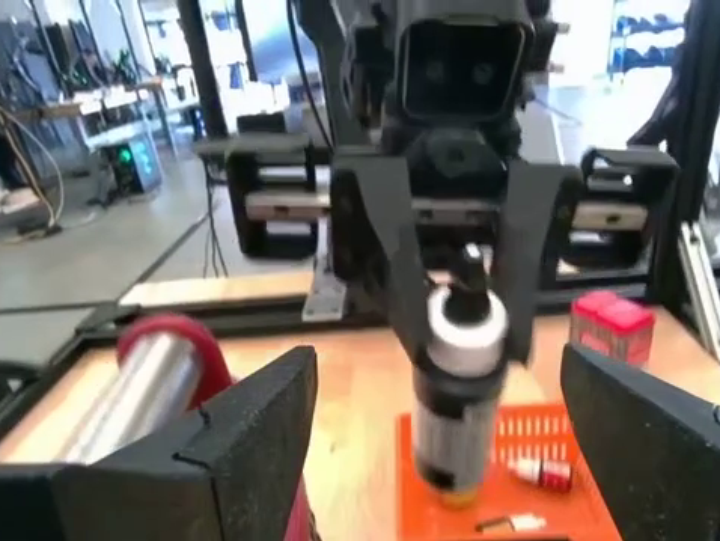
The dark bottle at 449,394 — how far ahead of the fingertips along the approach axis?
Roughly 40 millimetres

